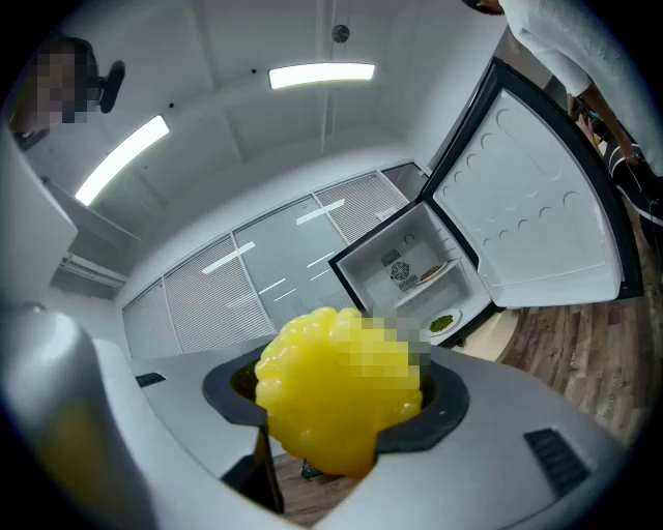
Distance to the point at [392, 189] exceeds distance to the point at [404, 273] by how much (metres)?
Approximately 1.39 m.
How far away from the viewer does the point at [379, 196] sit (metres)?
Approximately 1.99 m.
Estimate the camera's range to the point at [371, 172]. Use metres.
Approximately 2.12 m.
Say the depth of the point at [270, 292]. Use metres.
Approximately 1.47 m.
